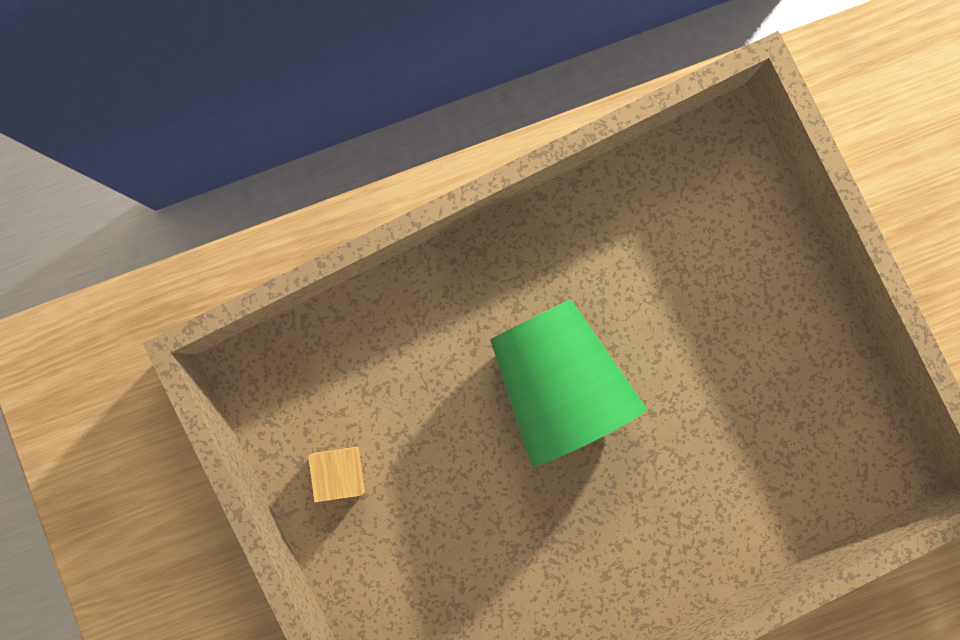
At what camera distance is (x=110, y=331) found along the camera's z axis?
86.0 cm

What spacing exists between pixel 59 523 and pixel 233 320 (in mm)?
186

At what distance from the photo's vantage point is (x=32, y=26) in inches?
36.06

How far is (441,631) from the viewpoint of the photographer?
85.1 cm

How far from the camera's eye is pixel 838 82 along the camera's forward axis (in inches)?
34.13

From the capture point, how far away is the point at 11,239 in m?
1.667

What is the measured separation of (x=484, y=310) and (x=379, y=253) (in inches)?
3.42

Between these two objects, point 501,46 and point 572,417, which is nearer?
point 572,417

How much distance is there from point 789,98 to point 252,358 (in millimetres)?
354

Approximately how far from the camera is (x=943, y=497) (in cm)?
83.4

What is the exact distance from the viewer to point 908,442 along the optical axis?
85.6 cm

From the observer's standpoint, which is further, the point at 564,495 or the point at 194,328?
the point at 564,495

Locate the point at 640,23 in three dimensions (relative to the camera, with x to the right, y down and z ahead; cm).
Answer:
(18.6, -34.4, 162.1)

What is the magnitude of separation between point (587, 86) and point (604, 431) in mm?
960

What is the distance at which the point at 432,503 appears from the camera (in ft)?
2.801

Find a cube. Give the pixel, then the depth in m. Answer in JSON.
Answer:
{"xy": [336, 474], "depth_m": 0.827}

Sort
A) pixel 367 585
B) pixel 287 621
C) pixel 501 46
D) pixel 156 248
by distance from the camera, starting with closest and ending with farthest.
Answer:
1. pixel 287 621
2. pixel 367 585
3. pixel 501 46
4. pixel 156 248

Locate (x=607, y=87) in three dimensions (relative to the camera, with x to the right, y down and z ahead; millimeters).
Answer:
(153, -279, 1676)
